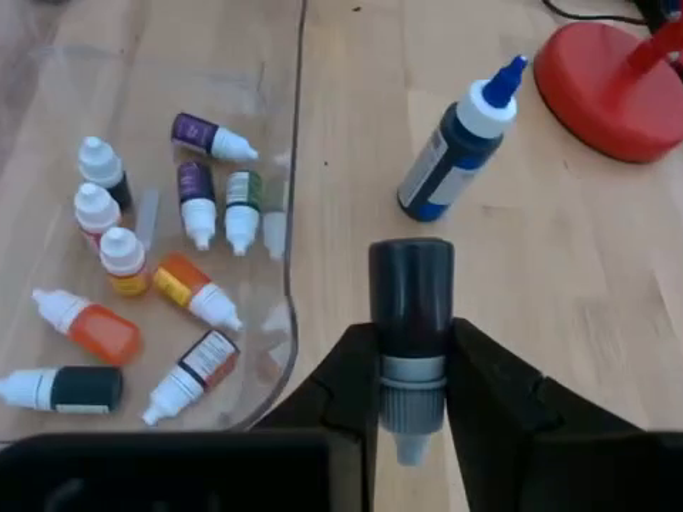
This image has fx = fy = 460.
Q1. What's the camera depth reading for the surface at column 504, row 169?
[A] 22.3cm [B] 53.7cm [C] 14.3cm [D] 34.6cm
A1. D

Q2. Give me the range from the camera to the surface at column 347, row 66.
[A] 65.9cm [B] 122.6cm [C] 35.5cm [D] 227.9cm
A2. C

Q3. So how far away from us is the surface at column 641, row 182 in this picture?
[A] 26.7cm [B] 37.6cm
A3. B

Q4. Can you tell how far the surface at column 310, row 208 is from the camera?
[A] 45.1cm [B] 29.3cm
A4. B

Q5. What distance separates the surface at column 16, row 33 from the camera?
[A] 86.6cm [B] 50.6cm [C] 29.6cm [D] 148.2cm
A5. C

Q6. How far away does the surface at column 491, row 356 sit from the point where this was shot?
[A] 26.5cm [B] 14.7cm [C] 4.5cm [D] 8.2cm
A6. D

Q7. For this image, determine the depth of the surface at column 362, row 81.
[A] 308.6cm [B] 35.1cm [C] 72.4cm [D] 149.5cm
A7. B

